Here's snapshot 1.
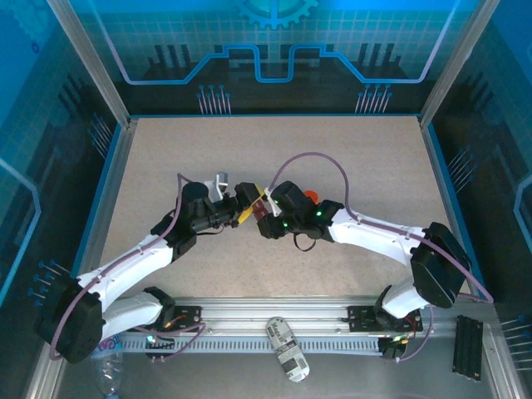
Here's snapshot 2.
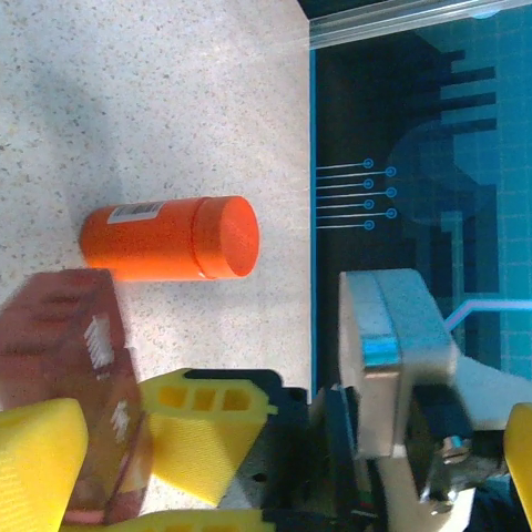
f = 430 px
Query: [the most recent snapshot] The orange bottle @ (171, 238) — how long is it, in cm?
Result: 12.0 centimetres
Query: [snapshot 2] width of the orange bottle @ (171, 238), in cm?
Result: 5.0 centimetres
